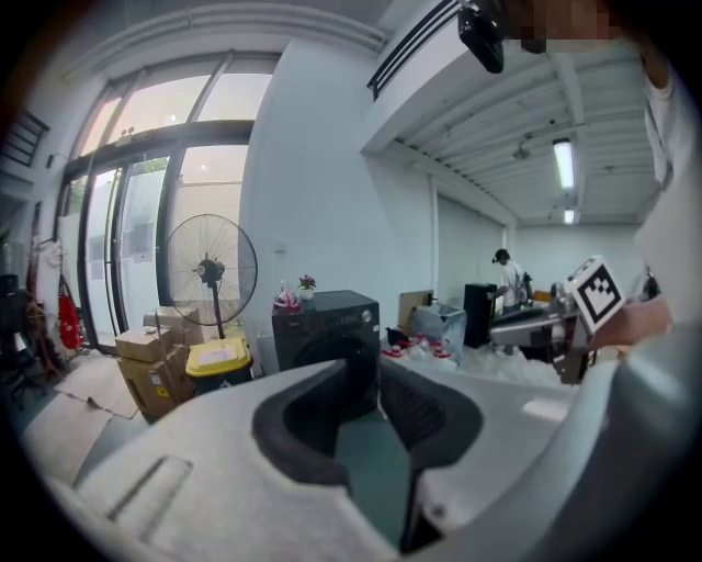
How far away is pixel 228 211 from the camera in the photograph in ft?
4.42

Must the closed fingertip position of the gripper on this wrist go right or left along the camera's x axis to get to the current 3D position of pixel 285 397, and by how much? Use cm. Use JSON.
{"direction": "left", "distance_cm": 3.9}

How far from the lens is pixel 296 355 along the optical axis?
76.3 centimetres

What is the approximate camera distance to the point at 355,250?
1.65m

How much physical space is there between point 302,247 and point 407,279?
4.177ft

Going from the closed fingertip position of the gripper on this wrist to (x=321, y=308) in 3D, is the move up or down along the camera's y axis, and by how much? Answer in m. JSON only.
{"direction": "down", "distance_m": 0.103}

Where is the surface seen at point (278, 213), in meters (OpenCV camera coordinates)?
(-0.675, -0.566, 1.306)

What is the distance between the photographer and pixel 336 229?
154.0 centimetres

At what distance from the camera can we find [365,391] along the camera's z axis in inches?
37.99

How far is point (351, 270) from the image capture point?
1.64 meters

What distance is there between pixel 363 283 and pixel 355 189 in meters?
0.99

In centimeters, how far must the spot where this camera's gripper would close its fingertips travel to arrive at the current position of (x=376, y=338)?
90.9

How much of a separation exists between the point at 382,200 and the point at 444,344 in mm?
1641

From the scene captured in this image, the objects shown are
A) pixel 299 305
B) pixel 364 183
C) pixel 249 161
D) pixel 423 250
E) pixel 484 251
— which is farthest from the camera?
pixel 484 251

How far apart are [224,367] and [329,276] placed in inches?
43.26

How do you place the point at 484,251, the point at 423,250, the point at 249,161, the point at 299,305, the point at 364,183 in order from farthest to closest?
1. the point at 484,251
2. the point at 423,250
3. the point at 364,183
4. the point at 249,161
5. the point at 299,305

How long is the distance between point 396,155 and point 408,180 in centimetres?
35.8

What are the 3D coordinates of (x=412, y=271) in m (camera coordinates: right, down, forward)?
(0.716, -0.086, 2.003)

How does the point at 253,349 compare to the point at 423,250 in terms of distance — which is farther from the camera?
the point at 423,250

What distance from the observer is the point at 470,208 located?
278.6cm

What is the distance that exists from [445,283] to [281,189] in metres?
2.61

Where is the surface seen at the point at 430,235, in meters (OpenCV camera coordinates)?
(1.026, -0.592, 2.119)

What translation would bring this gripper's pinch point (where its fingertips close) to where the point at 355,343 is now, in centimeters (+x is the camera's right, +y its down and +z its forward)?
(-0.7, 31.1, 78.4)

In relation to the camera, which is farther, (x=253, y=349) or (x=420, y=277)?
(x=420, y=277)

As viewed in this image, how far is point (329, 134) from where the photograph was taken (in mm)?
1380

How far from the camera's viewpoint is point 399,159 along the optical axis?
1.75 metres

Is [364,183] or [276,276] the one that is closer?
[276,276]
